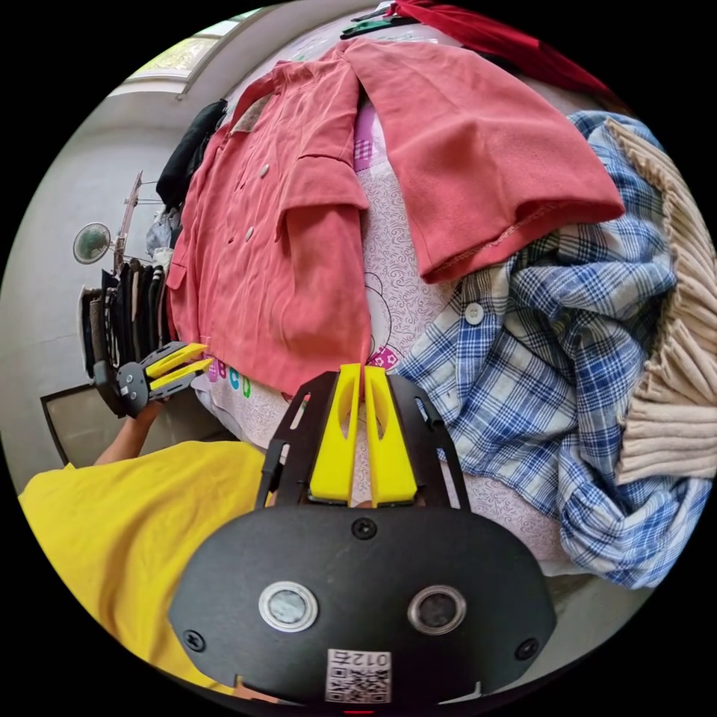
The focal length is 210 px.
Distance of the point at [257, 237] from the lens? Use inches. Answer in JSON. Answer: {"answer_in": 8.6}
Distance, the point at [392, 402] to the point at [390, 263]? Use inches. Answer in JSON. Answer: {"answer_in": 4.4}
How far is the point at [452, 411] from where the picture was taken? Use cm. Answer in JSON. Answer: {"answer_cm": 13.0}
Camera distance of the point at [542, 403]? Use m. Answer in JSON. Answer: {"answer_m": 0.096}
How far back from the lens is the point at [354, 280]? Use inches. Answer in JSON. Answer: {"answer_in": 5.8}
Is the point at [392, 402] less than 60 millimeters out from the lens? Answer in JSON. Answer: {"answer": false}
